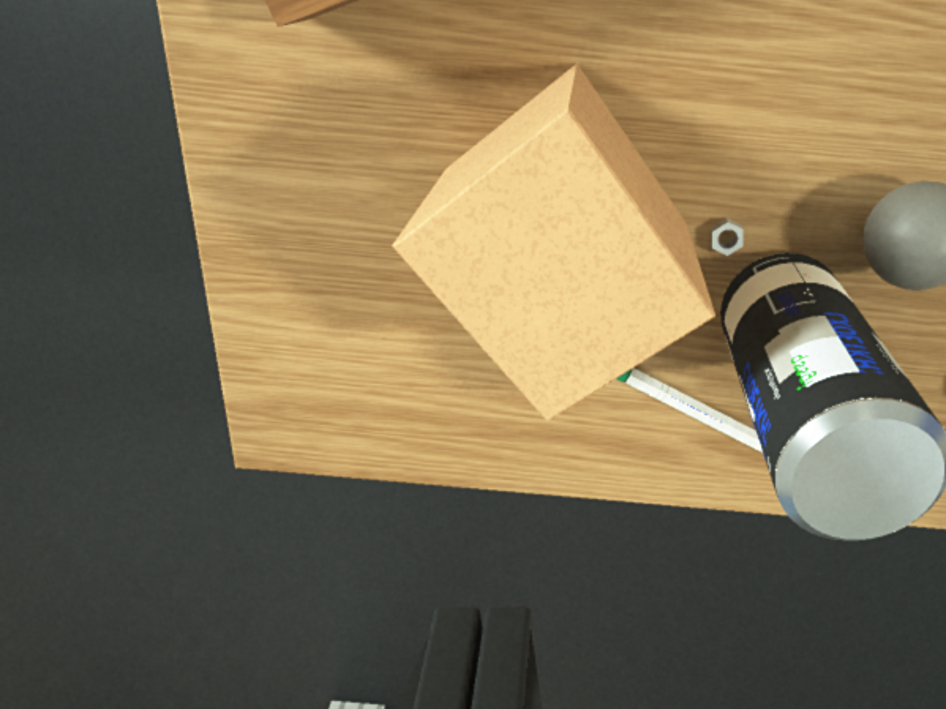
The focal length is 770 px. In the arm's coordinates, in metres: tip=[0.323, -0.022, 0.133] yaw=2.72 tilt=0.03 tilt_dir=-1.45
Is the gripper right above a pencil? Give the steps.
Pencil: pixel (690, 406)
Where the gripper would land: (545, 291)
Offset right in the picture ≈ 0.059 m
Offset up in the picture ≈ -0.097 m
Picture right, in the arm's axes = (cos(yaw), sin(yaw)) = (cos(2.72), sin(2.72)) = (-0.912, 0.409)
Picture up, in the arm's axes = (-sin(yaw), cos(yaw)) = (-0.409, -0.912)
Move = offset right · picture right + offset up · picture up = 0.059 · (-0.912, 0.409) + (-0.097) · (-0.409, -0.912) = (-0.014, 0.113) m
Target = tip + move = (0.323, -0.022) + (-0.014, 0.113) = (0.309, 0.091) m
Length of the move = √((-0.014)² + 0.113²) = 0.114 m
Lined up (within 0.02 m)? 0.114 ≥ 0.02, so no
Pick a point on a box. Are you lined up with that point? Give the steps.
Box: pixel (559, 248)
Where the gripper would land: (545, 291)
Offset right in the picture ≈ 0.006 m
Offset up in the picture ≈ 0.014 m
Picture right, in the arm's axes = (cos(yaw), sin(yaw)) = (cos(2.72), sin(2.72)) = (-0.912, 0.409)
Picture up, in the arm's axes = (-sin(yaw), cos(yaw)) = (-0.409, -0.912)
Move = offset right · picture right + offset up · picture up = 0.006 · (-0.912, 0.409) + 0.014 · (-0.409, -0.912) = (-0.011, -0.010) m
Target = tip + move = (0.323, -0.022) + (-0.011, -0.010) = (0.312, -0.032) m
Length of the move = √((-0.011)² + (-0.010)²) = 0.015 m
Lined up (within 0.02 m)? 0.015 < 0.02, so yes
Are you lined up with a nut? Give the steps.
Nut: pixel (730, 245)
Where the gripper would land: (545, 291)
Offset right in the picture ≈ 0.073 m
Offset up in the picture ≈ -0.020 m (as if seen from straight overhead; perspective puts the point's pixel above the landing spot)
Picture right, in the arm's axes = (cos(yaw), sin(yaw)) = (cos(2.72), sin(2.72)) = (-0.912, 0.409)
Picture up, in the arm's axes = (-sin(yaw), cos(yaw)) = (-0.409, -0.912)
Move = offset right · picture right + offset up · picture up = 0.073 · (-0.912, 0.409) + (-0.020) · (-0.409, -0.912) = (-0.058, 0.048) m
Target = tip + move = (0.323, -0.022) + (-0.058, 0.048) = (0.265, 0.026) m
Length of the move = √((-0.058)² + 0.048²) = 0.075 m
Lined up (within 0.02 m)? 0.075 ≥ 0.02, so no
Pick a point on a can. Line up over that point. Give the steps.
Can: pixel (831, 403)
Where the gripper would land: (545, 291)
Offset right in the picture ≈ 0.085 m
Offset up in the picture ≈ -0.026 m
Picture right, in the arm's axes = (cos(yaw), sin(yaw)) = (cos(2.72), sin(2.72)) = (-0.912, 0.409)
Picture up, in the arm's axes = (-sin(yaw), cos(yaw)) = (-0.409, -0.912)
Move = offset right · picture right + offset up · picture up = 0.085 · (-0.912, 0.409) + (-0.026) · (-0.409, -0.912) = (-0.067, 0.058) m
Target = tip + move = (0.323, -0.022) + (-0.067, 0.058) = (0.256, 0.036) m
Length of the move = √((-0.067)² + 0.058²) = 0.089 m
Lined up before moving (within 0.02 m)? 0.089 ≥ 0.02, so no
